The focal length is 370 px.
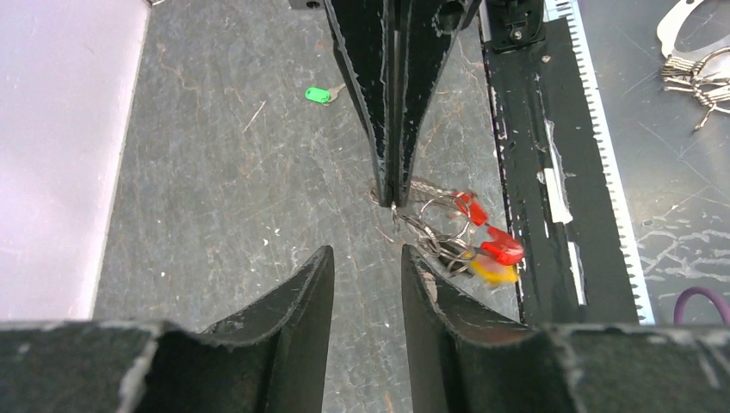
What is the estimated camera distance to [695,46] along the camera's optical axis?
442mm

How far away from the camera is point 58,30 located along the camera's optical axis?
0.687 meters

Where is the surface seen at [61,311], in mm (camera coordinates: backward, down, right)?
(-630, 178, -530)

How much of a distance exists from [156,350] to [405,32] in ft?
0.342

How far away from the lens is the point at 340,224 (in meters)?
0.536

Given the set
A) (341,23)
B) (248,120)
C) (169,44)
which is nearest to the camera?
(341,23)

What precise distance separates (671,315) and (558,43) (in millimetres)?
360

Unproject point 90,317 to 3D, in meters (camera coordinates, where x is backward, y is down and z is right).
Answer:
(-0.647, 0.193, -0.492)

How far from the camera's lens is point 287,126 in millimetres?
619

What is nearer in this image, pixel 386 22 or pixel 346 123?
pixel 386 22

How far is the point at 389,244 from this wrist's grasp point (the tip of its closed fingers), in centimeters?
35.7

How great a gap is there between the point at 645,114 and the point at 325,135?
426mm

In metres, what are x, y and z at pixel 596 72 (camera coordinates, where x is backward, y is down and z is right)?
(-0.475, -0.174, 0.290)

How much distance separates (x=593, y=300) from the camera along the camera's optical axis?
405 mm

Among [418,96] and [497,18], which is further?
[497,18]

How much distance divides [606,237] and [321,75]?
0.482 meters

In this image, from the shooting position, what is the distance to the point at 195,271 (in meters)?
0.598

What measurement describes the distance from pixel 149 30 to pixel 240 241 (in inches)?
23.41

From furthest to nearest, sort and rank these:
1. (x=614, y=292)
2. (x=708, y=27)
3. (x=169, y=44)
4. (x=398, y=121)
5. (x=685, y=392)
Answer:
(x=169, y=44)
(x=708, y=27)
(x=614, y=292)
(x=398, y=121)
(x=685, y=392)

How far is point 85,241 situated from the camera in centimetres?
68.0

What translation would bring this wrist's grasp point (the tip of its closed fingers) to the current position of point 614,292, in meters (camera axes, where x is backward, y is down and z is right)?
(-0.252, 0.073, 0.267)

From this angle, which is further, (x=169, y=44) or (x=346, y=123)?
(x=169, y=44)

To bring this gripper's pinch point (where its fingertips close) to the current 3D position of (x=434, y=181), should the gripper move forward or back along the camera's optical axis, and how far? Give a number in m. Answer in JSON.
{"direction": "forward", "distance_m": 0.357}

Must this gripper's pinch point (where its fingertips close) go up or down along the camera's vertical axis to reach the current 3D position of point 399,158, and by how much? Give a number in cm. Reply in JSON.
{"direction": "up", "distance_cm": 3.7}

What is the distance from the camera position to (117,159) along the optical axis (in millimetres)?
742

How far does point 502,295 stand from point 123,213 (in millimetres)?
676

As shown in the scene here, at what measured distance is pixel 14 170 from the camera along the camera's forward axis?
0.595 m
